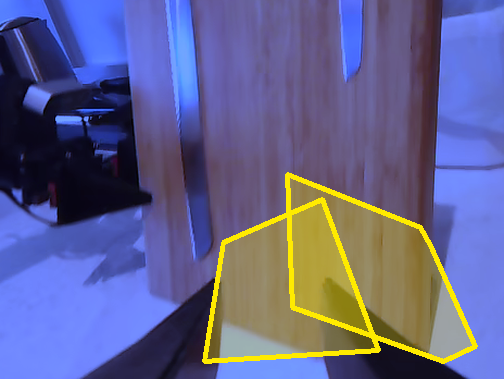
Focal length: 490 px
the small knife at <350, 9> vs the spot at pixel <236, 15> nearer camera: small knife at <350, 9>
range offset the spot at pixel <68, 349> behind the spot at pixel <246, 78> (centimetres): 10.1
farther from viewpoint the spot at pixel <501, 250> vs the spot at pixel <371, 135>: spot at pixel <501, 250>
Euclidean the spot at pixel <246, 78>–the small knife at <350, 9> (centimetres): 9.5
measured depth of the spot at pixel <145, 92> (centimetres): 44.4
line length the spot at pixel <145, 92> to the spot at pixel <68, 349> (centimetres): 24.8
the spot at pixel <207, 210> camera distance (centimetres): 42.1
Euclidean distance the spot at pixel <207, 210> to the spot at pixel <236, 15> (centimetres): 15.9
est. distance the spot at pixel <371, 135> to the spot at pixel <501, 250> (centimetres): 20.6
